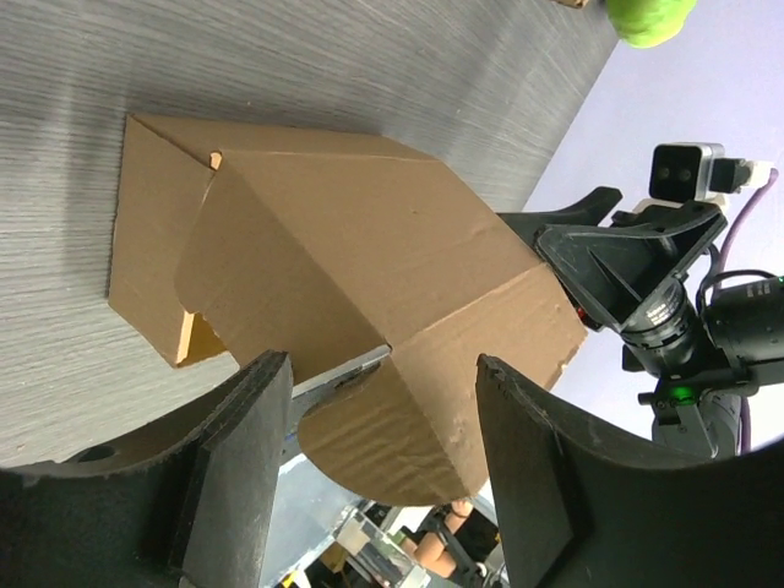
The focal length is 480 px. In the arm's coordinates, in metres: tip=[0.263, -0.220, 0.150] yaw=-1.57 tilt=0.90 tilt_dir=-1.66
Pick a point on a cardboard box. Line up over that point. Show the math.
Cardboard box: at (322, 245)
Where the gripper would land: (322, 313)
Offset right in the image ≈ 0.016 m
Offset up in the image ≈ 0.009 m
Image right, in the arm's axes = (cos(yaw), sin(yaw)) = (cos(-1.57), sin(-1.57)) = (0.001, -1.000)
Image up, in the arm's axes = (-sin(yaw), cos(yaw)) = (1.000, 0.001)
Move = offset right × image right + offset up × image up = 0.016 × (0.001, -1.000) + 0.009 × (1.000, 0.001) = (0.009, -0.016) m
Goal = tip + move = (0.263, -0.220) + (0.009, -0.016) = (0.272, -0.236) m
Distance to move = √(0.009² + (-0.016)²) = 0.018 m
Already lined up (within 0.02 m)? 0.018 < 0.02, so yes
